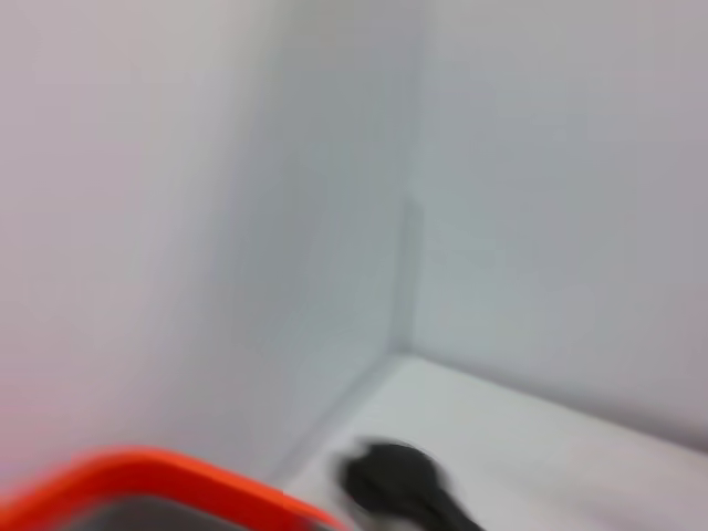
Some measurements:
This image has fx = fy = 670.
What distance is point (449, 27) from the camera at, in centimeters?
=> Looks like 74.1 centimeters.
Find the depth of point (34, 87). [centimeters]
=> Roughly 32.8 centimeters.
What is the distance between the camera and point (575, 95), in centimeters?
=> Point (575, 95) sits about 71.9 centimeters away.
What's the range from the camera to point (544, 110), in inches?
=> I'd say 28.9 inches.
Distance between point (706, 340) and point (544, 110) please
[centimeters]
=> Looks like 31.0 centimeters.
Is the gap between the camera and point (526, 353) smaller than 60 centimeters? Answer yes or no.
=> no
